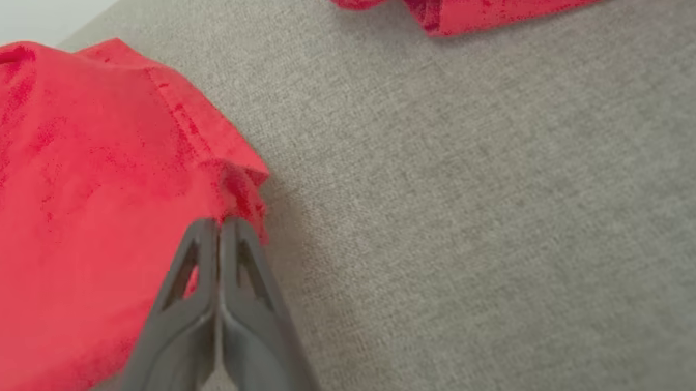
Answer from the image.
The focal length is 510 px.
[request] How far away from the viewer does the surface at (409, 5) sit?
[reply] approximately 17.7 cm
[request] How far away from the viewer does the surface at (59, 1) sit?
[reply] approximately 44.6 cm
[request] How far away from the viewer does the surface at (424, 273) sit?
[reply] approximately 13.5 cm
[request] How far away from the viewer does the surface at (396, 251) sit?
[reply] approximately 14.0 cm
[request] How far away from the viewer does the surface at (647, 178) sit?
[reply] approximately 13.1 cm
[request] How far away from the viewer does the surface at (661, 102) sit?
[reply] approximately 13.8 cm
